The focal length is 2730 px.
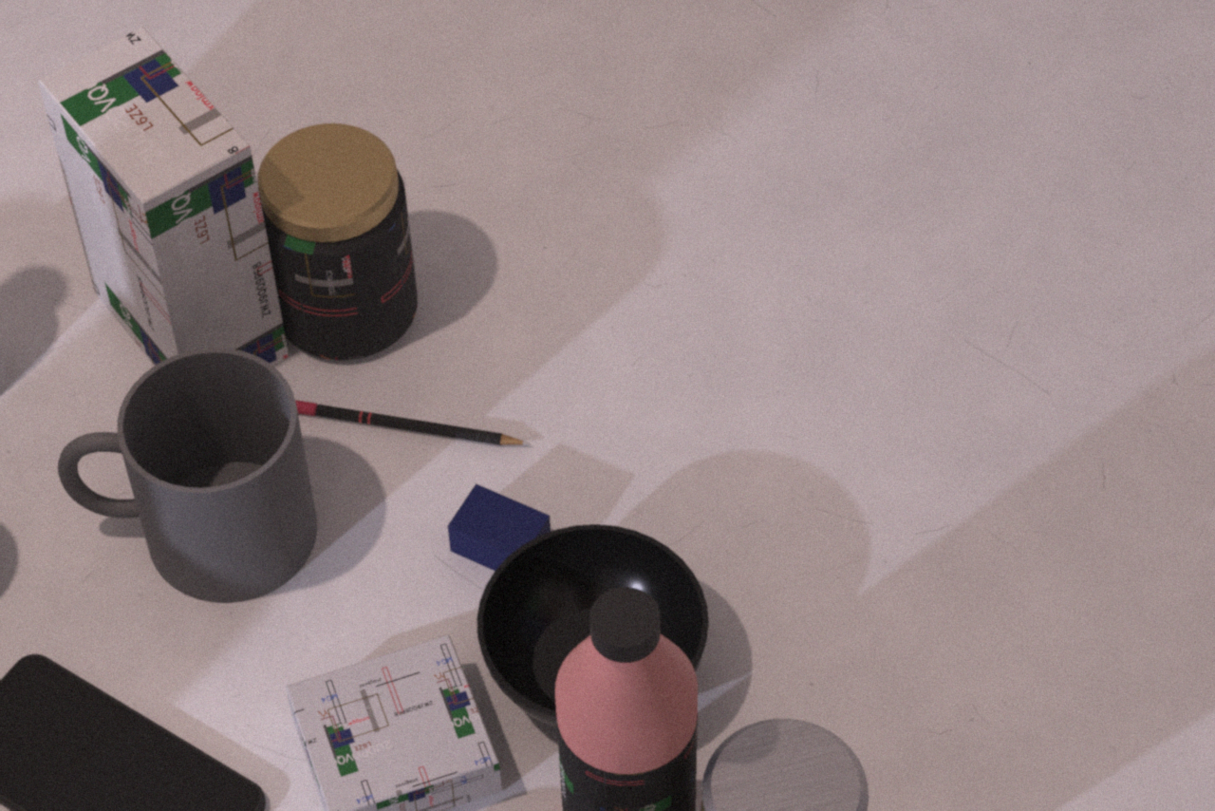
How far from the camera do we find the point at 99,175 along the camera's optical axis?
1376 mm

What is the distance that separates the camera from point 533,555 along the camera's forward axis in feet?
4.502

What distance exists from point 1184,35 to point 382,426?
544mm

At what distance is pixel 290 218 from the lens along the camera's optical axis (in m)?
1.401

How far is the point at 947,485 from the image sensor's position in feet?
4.708

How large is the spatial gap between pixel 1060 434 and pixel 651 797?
0.357 m

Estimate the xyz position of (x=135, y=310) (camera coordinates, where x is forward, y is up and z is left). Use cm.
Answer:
(146.0, 5.1, 25.3)

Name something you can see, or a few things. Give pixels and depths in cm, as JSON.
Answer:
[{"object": "block", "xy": [494, 527], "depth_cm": 139.5}, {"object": "box", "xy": [396, 733], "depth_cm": 131.8}]

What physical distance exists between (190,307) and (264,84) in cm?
24.8

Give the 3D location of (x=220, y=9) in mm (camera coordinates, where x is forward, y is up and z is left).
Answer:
(1652, 240, 234)

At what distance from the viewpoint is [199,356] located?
137.2 centimetres

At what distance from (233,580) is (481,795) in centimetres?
17.2

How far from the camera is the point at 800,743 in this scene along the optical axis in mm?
1220

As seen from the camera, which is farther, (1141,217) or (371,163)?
(1141,217)

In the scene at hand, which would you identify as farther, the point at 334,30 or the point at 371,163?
the point at 334,30

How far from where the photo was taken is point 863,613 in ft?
4.557

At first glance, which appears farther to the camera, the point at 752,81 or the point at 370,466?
the point at 752,81

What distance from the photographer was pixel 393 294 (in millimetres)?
1460
